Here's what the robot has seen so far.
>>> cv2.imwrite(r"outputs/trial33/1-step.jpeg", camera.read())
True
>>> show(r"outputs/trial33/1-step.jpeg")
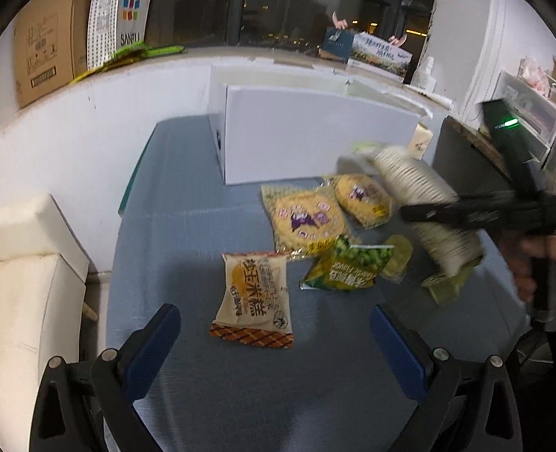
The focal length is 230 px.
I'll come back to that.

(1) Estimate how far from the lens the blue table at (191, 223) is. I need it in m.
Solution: Roughly 0.217 m.
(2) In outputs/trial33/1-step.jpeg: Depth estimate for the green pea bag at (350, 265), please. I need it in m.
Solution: Roughly 0.169 m.
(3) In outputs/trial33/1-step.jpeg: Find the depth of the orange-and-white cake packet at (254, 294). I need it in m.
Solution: Roughly 0.158 m.
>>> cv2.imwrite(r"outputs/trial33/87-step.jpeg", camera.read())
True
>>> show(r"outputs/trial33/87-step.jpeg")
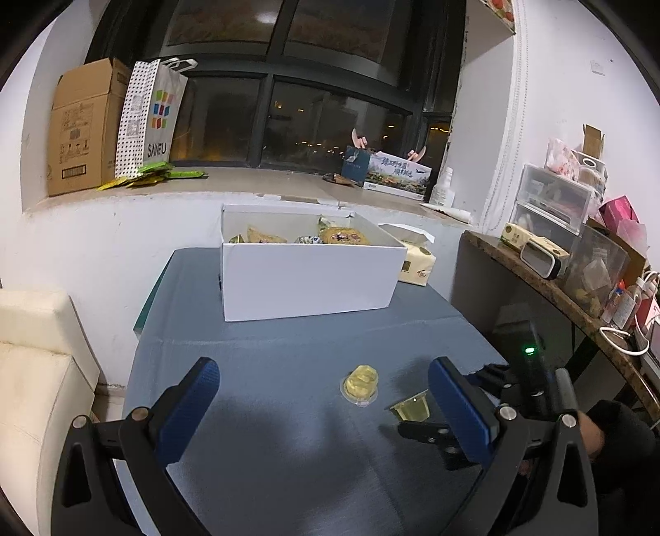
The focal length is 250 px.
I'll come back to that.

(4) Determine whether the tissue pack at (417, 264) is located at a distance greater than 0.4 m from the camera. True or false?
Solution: True.
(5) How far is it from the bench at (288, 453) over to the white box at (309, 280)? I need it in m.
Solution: Roughly 0.224 m.
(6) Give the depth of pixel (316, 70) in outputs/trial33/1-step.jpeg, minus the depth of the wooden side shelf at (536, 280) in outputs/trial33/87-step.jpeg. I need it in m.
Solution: -0.083 m.
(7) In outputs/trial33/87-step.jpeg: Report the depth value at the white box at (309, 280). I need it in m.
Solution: Roughly 0.350 m.
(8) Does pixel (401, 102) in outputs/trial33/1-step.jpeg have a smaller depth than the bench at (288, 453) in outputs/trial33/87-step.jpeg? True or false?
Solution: False.
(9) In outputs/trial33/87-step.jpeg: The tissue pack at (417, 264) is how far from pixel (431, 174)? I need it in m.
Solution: Roughly 0.668 m.
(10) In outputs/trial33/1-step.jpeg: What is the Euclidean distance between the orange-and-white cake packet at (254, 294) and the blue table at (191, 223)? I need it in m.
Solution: Roughly 0.104 m.
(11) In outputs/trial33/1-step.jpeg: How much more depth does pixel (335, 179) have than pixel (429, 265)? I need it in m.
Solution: Roughly 0.053 m.
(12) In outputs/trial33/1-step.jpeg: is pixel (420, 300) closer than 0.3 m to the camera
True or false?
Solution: True.
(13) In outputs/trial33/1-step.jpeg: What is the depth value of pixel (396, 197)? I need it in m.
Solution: Roughly 0.211 m.
